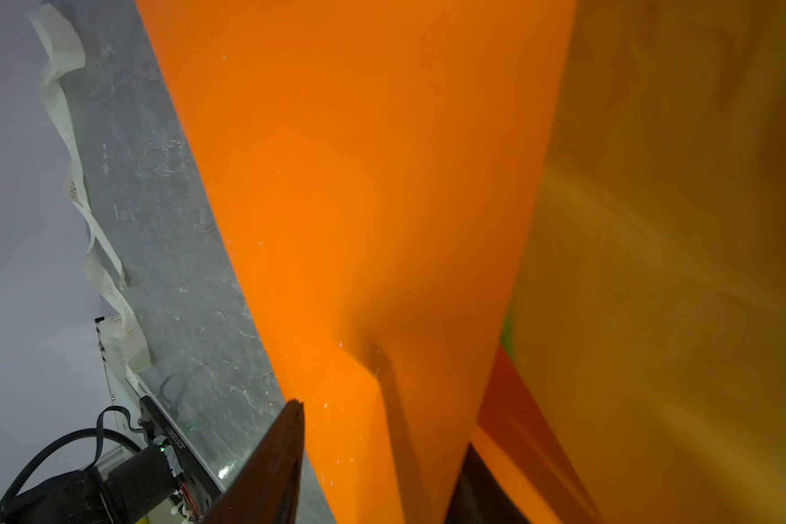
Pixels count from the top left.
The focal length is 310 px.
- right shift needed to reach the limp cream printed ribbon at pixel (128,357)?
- no
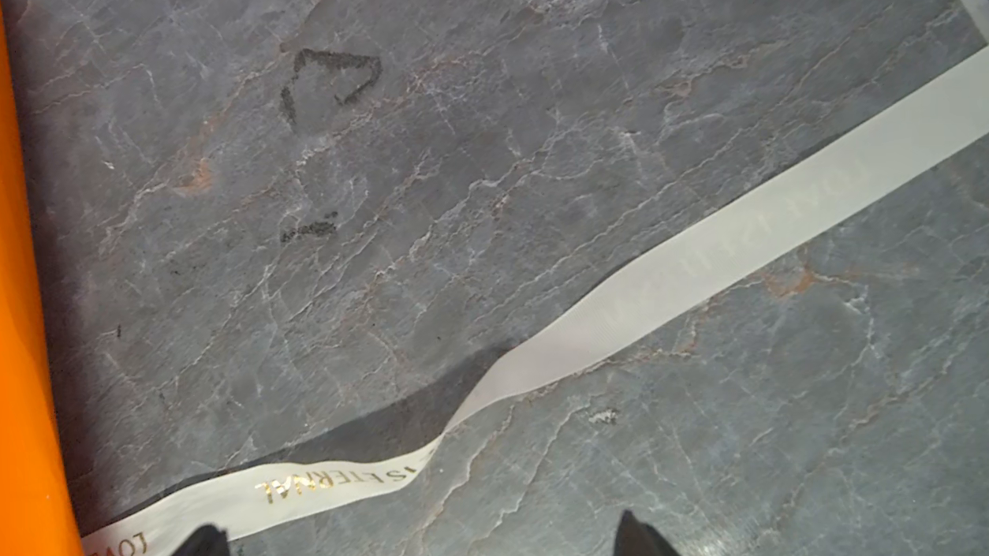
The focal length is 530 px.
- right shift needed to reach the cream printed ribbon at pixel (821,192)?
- yes
